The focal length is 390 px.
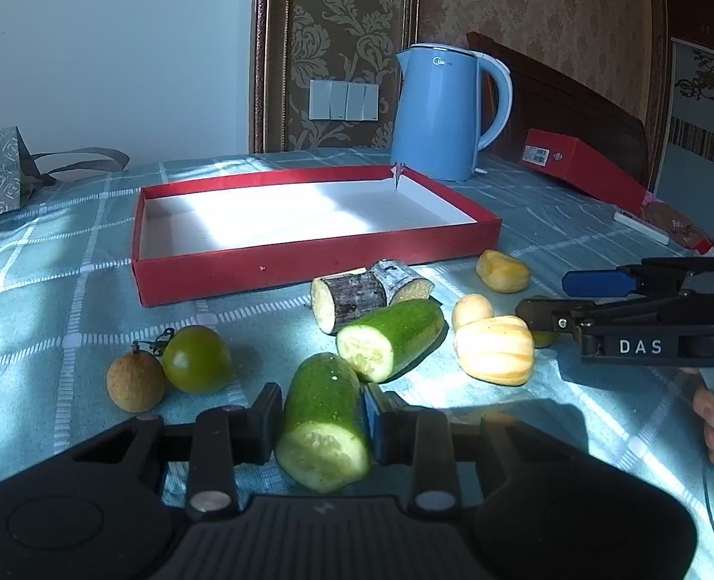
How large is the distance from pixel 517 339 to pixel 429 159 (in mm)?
475

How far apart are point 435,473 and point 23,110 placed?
858 millimetres

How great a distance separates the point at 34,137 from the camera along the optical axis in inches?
19.89

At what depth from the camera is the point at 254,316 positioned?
0.235m

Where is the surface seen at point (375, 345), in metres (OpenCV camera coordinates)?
(0.009, 0.027, 0.185)

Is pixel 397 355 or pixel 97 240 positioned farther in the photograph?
pixel 97 240

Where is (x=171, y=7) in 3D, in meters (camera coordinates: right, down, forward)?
(-0.345, -0.558, 0.531)

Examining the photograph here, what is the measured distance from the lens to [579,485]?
0.058 metres

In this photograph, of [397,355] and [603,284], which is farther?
[603,284]

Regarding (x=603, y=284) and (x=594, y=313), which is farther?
(x=603, y=284)

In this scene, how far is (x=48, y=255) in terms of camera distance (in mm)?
271

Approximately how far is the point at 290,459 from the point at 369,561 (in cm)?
7.5

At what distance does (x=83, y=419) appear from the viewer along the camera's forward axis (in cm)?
13.9

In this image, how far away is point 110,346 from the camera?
18.9 centimetres

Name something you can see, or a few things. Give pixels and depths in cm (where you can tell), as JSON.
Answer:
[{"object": "longan", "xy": [135, 383], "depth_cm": 14.8}, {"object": "red shallow box", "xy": [315, 267]}]

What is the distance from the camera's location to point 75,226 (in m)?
0.331

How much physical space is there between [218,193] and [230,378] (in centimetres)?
26.8

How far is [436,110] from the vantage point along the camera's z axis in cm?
57.2
